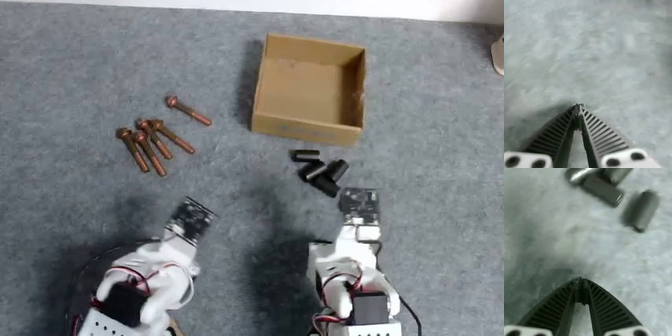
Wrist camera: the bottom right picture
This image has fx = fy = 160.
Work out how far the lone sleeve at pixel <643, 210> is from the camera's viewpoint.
The depth is 5.2 in.

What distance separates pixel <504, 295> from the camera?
5.6 in from the camera.

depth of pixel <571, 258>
Its depth is about 5.6 in.

